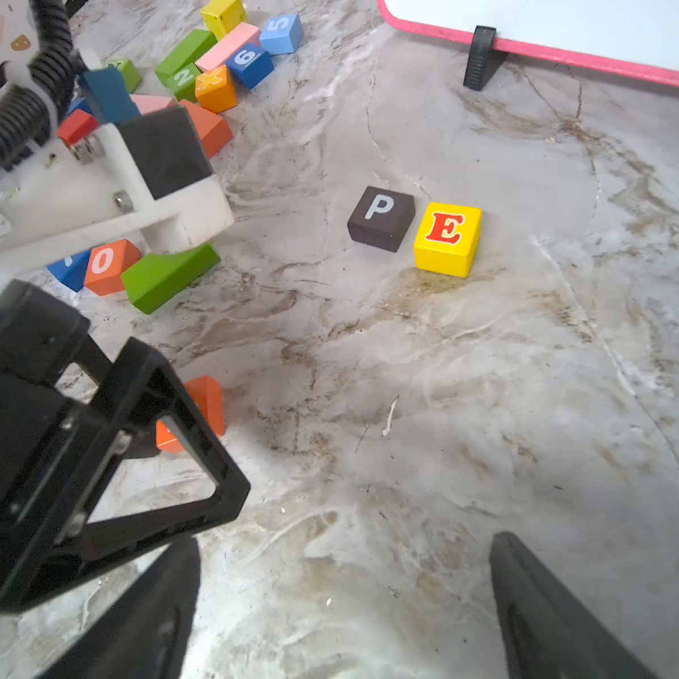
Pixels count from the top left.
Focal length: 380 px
- Which direction, right or left, would the blue cube seen at (x=280, y=38) travel in this view if relocated farther from the gripper on the same side?
A: right
B: left
- B: left
- If a robot sorting these two by position mixed up its rule and ordered them left-to-right instead of right-to-left, which comes first, the yellow cube seen at (x=446, y=244) or the blue cube seen at (x=280, y=38)?
A: the yellow cube
B: the blue cube
- B: the blue cube
- To set a sponge in the same half of the image as the yellow cube seen at (x=446, y=244), should the robot put it in the right or left half?
A: left
B: right
- B: right
- With view-space z negative in front of the camera, would the blue cube seen at (x=280, y=38) or the yellow cube seen at (x=446, y=244) have a z of smaller magnitude? Pick the yellow cube seen at (x=446, y=244) or the blue cube seen at (x=280, y=38).
A: the blue cube
B: the yellow cube
- B: the yellow cube
